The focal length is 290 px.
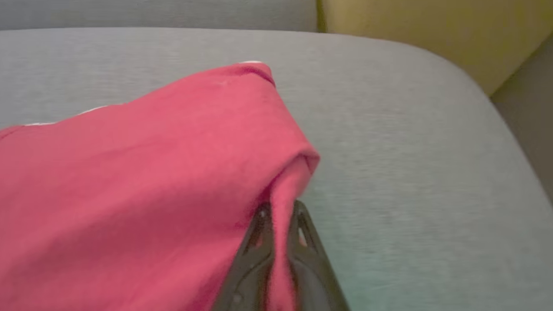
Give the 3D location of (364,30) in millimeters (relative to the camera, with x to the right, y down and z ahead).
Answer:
(118, -168, 408)

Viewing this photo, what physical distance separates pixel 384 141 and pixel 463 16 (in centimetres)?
25.7

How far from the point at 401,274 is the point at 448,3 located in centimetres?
33.5

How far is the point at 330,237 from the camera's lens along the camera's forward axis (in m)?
0.167

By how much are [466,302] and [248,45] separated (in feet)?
0.841

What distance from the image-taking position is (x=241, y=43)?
27.5cm

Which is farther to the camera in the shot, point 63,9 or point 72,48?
point 63,9

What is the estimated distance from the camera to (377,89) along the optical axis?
258 mm

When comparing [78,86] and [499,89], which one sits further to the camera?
[499,89]

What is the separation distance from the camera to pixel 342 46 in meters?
0.295

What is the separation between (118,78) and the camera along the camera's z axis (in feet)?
0.753

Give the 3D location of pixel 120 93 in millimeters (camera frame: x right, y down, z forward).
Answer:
(-114, -45, 217)

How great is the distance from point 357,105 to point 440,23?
225 mm

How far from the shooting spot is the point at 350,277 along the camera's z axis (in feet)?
0.509

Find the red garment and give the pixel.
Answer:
(105, 199)

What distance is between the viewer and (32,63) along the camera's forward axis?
234 mm

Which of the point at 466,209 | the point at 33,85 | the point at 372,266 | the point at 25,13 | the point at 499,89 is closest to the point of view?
the point at 372,266

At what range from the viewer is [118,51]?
0.253 meters
